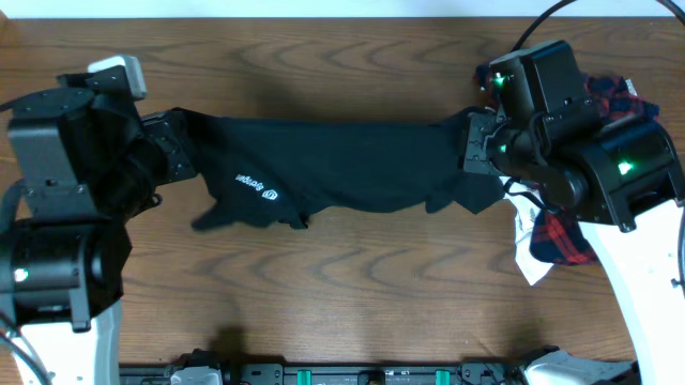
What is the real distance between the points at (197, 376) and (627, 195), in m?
0.554
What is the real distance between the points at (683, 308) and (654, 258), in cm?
4.5
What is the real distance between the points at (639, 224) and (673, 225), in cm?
2.8
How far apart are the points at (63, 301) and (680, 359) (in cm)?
45.3
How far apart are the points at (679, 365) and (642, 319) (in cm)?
3.9
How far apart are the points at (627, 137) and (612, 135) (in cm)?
1.0
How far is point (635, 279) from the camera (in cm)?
37.2
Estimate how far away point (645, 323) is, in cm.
38.2
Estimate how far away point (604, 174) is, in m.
0.353
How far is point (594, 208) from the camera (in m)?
0.366
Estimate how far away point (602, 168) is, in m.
0.353
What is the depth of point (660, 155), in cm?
35.9
